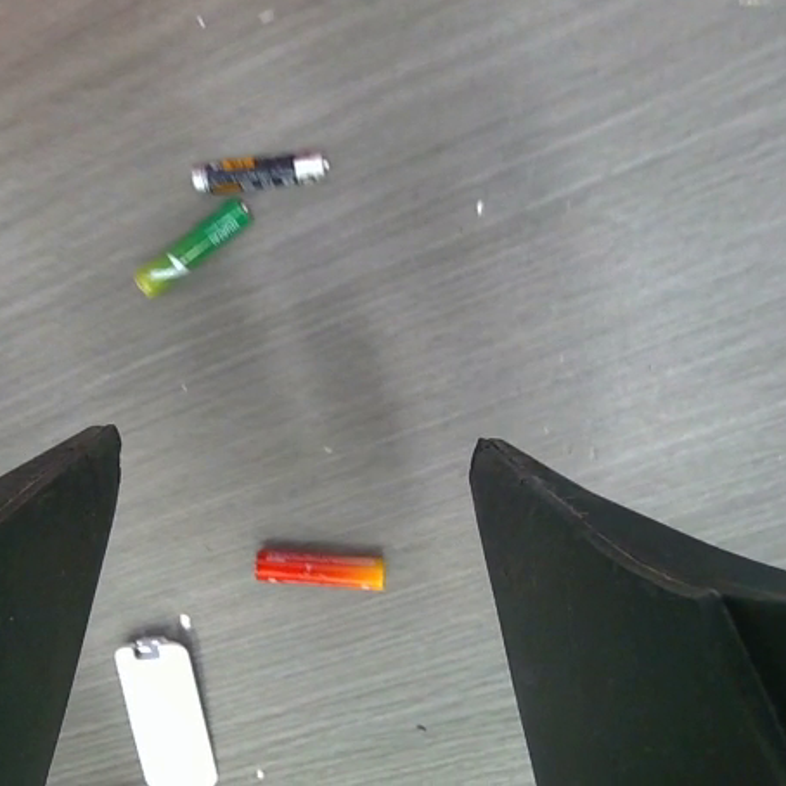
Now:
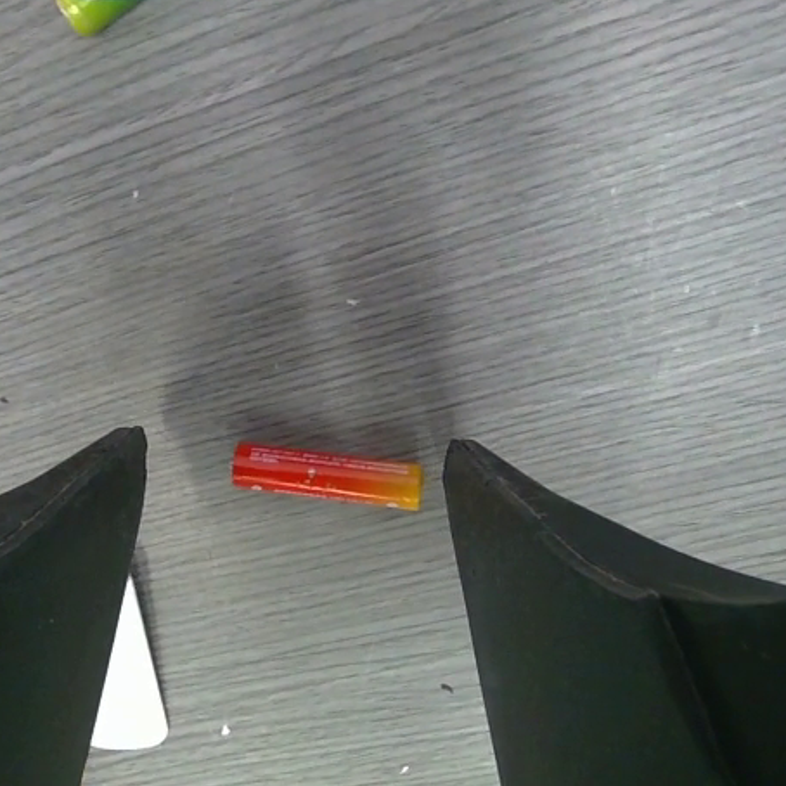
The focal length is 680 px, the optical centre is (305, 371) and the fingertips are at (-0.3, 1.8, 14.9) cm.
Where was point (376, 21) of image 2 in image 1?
[350, 270]
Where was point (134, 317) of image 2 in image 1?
[184, 468]
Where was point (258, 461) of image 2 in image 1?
[273, 561]
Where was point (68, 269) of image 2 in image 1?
[141, 438]
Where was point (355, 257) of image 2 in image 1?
[334, 419]
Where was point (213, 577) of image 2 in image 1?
[245, 650]
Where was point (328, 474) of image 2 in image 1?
[320, 568]
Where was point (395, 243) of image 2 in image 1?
[360, 409]
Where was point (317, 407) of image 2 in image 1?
[311, 522]
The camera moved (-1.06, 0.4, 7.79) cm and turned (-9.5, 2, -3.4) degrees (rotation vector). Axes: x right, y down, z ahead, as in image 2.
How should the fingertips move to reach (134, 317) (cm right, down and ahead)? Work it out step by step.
Match in image 1: (184, 468)
Lens distortion: small
Corrected for the turn = (184, 468) rotated by (9.5, -2, 3.4) degrees = (158, 347)
Disparity in y = 347 − 317 = 30 px
Pixels from centre = 347 − 371 = -24 px
Depth = (focal length × move down − pixels from centre × move ahead) / disparity = (680 × 0.4 − (-24) × 7.79) / 30 = (272 − (-186.96)) / 30 = 458.96 / 30 = 15.3 cm
Right of the camera = (x − centre x) × depth / focal length = (134 − 305) × 15.3 / 680 = -3.8 cm
Down from the camera = (y − centre y) × depth / focal length = (317 − 371) × 15.3 / 680 = -1.2 cm
From the fingertips = (right, down, depth) − fingertips = (-3.8, -1.2, 15.3) − (-0.3, 1.8, 14.9) = (-3.5, -3.0, 0.4) cm
Is that point where the fingertips would close? no
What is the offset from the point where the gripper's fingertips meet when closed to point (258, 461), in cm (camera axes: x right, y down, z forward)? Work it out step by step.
Match in image 1: (273, 561)
Lens distortion: small, but the shift is too small to rely on once the turn is undone
Depth by eye ≈ 15.2 cm
Right of the camera = (x − centre x) × depth / focal length = (258 − 305) × 15.2 / 680 = -1.1 cm
Down from the camera = (y − centre y) × depth / focal length = (461 − 371) × 15.2 / 680 = 2.0 cm
From the fingertips = (right, down, depth) − fingertips = (-1.1, 2.0, 15.2) − (-0.3, 1.8, 14.9) = (-0.8, 0.2, 0.3) cm
Is that point where the fingertips would close? yes
